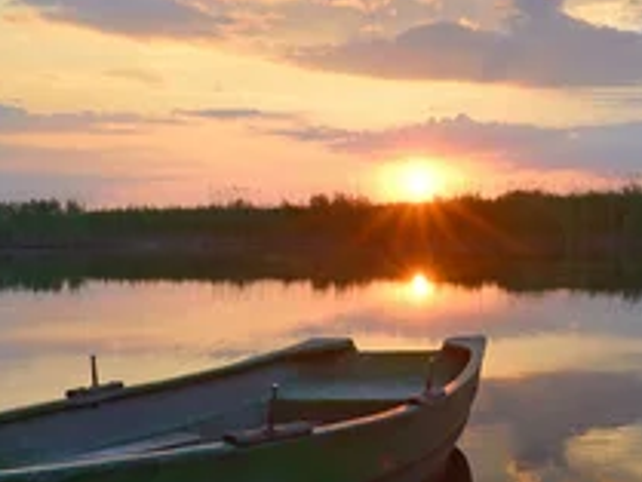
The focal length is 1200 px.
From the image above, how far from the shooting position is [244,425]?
7656 mm

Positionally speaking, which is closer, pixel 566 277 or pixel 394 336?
pixel 394 336

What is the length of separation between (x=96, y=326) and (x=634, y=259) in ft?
67.8

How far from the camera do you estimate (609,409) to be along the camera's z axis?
1061cm

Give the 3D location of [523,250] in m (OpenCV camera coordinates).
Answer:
(6.61, 0.31, 38.55)

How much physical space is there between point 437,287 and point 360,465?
19971mm

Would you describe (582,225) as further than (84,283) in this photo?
Yes

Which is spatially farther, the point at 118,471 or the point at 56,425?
the point at 56,425

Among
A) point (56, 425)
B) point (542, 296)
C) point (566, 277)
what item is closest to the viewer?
point (56, 425)

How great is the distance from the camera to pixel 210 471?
4586 millimetres

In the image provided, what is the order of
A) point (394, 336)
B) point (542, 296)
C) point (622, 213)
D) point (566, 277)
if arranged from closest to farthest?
1. point (394, 336)
2. point (542, 296)
3. point (566, 277)
4. point (622, 213)

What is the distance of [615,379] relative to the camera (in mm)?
12246

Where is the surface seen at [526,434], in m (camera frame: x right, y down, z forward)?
(1.70, 1.59, 9.66)

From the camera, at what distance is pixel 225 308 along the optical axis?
20690 mm

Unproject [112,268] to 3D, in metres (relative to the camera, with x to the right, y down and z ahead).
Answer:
(-6.03, 0.84, 35.34)

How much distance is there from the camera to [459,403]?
286 inches

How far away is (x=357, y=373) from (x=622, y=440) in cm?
219

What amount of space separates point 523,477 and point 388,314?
426 inches

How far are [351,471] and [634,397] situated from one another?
6340mm

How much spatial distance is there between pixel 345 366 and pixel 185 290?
54.2 ft

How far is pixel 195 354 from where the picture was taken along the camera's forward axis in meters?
14.3

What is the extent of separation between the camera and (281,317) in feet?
61.8

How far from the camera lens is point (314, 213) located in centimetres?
3938
